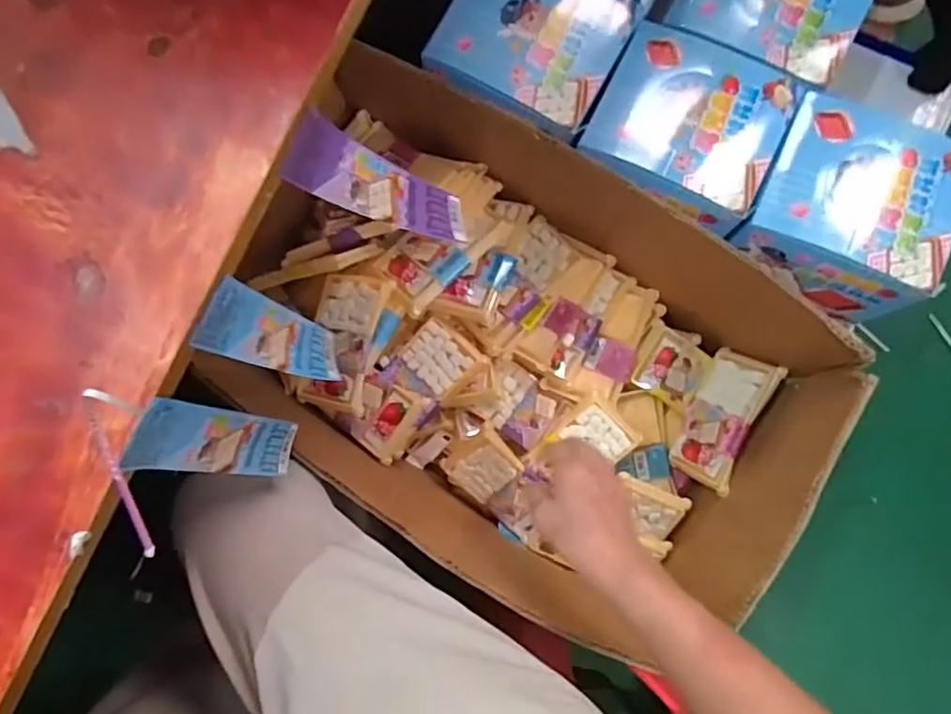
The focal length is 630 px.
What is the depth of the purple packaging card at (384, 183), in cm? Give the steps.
Opposite edges: (293, 136), (463, 243)
Physical size ~ 12.1 cm
Apparent size = sqrt((463 - 293)**2 + (243 - 136)**2) = 201 px
Depth = focal length * physical size / apparent size = 630 * 12.1 / 201 = 37.9 cm
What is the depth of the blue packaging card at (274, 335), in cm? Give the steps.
Opposite edges: (205, 309), (339, 378)
Physical size ~ 9.1 cm
Apparent size = sqrt((339 - 205)**2 + (378 - 309)**2) = 151 px
Depth = focal length * physical size / apparent size = 630 * 9.1 / 151 = 38.0 cm
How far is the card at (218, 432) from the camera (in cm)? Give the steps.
Opposite edges: (131, 436), (293, 441)
Physical size ~ 9.3 cm
Apparent size = sqrt((293 - 131)**2 + (441 - 436)**2) = 162 px
Depth = focal length * physical size / apparent size = 630 * 9.3 / 162 = 36.2 cm
